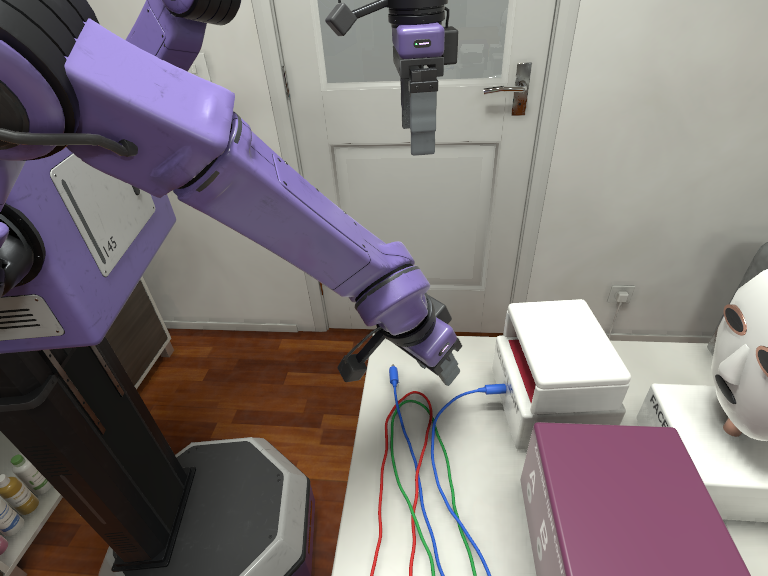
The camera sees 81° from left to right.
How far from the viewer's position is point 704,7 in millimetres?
1168

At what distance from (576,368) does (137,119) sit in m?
0.496

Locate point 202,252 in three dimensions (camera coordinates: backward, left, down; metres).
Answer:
(-1.816, 0.738, -0.144)

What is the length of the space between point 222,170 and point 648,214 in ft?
5.287

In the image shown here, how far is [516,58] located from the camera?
4.254 feet

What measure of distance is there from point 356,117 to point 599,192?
846 millimetres

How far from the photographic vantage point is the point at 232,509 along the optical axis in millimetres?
1136

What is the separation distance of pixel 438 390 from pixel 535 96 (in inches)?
41.86

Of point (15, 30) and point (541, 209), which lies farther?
point (541, 209)

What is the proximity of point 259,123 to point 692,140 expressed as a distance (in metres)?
1.363

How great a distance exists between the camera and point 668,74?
126.9 centimetres

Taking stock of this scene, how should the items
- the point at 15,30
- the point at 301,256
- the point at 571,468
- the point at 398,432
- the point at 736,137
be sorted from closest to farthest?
the point at 15,30, the point at 301,256, the point at 571,468, the point at 398,432, the point at 736,137

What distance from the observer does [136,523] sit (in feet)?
3.138

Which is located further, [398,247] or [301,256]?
[398,247]

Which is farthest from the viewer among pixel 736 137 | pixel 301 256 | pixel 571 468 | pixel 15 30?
pixel 736 137

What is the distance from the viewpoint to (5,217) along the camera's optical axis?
44.6 centimetres

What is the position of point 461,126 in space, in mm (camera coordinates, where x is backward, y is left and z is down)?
(-1429, -248, -517)

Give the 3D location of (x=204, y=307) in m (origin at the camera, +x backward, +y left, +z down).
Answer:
(-2.003, 0.805, 0.087)

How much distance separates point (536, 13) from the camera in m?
1.226

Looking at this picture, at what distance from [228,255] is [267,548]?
112.1 cm

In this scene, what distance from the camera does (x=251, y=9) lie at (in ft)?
4.177

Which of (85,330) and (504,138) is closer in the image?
(85,330)

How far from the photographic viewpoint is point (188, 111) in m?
0.267
